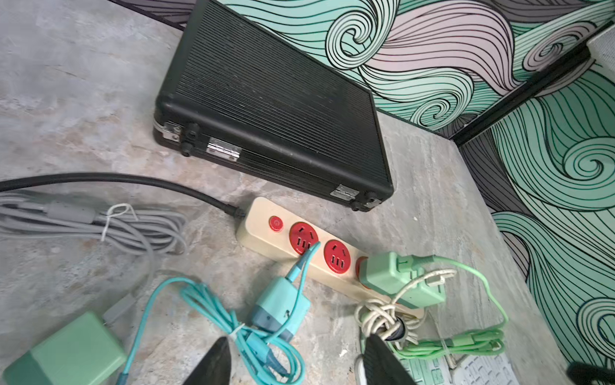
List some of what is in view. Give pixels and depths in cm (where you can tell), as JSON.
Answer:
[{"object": "green charger", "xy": [389, 279], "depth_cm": 25.0}, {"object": "teal charger", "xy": [280, 309], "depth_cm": 21.9}, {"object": "power strip", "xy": [260, 225], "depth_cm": 25.0}, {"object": "teal cable", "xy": [262, 354]}]

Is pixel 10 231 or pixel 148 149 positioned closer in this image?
pixel 10 231

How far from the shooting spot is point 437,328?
35.5cm

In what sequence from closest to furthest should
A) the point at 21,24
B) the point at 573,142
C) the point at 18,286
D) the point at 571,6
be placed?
1. the point at 18,286
2. the point at 21,24
3. the point at 571,6
4. the point at 573,142

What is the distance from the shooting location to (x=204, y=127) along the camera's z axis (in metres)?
0.238

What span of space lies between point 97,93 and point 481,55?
702 millimetres

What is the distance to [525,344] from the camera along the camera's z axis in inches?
17.77

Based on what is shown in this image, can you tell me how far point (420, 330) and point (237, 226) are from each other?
0.913ft

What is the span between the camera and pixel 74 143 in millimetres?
222

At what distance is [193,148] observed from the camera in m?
0.258

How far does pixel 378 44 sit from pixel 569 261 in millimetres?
604

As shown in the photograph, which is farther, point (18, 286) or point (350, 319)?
point (350, 319)

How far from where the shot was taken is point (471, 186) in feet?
2.128

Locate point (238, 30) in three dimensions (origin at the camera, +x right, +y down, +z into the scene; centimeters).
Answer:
(-9.0, -19.6, 32.4)

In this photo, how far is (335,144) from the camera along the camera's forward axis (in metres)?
0.322

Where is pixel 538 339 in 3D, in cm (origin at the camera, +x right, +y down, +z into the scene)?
(44.3, 26.3, 48.2)

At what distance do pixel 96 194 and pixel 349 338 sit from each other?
286 millimetres

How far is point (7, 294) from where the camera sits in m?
0.158
